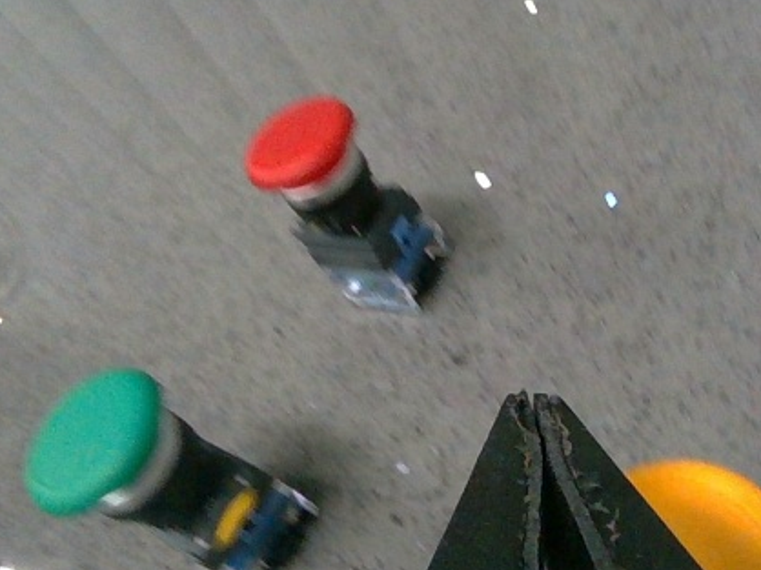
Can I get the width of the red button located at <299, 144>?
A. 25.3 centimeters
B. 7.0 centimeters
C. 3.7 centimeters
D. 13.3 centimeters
C. 3.7 centimeters
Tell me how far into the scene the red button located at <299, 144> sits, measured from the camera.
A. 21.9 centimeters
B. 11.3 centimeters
A. 21.9 centimeters
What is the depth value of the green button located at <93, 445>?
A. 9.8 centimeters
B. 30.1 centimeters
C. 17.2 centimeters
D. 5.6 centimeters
C. 17.2 centimeters
